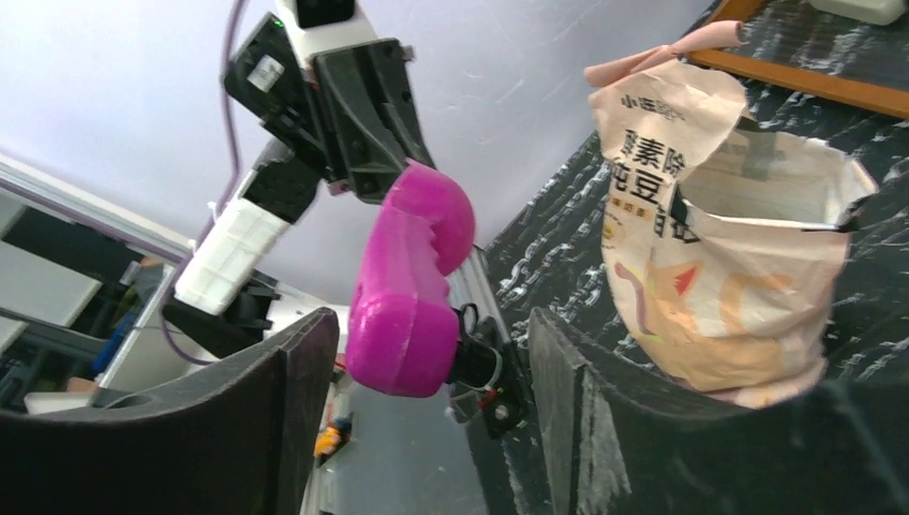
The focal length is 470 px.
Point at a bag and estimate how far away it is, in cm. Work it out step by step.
Position in the image: (736, 197)
Edges: (607, 202), (839, 270)
Span in the image = √((839 − 607)² + (270 − 202)²) = 242 px
Real span ≈ 19.0 cm
Distance = focal length × real span ÷ span in the image = 470 × 19.0 ÷ 242 = 36.9 cm
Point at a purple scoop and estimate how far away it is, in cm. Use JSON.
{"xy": [402, 332], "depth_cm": 9.9}
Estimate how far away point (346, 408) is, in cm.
102.8
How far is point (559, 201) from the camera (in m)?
0.768
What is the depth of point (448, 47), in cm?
71.5
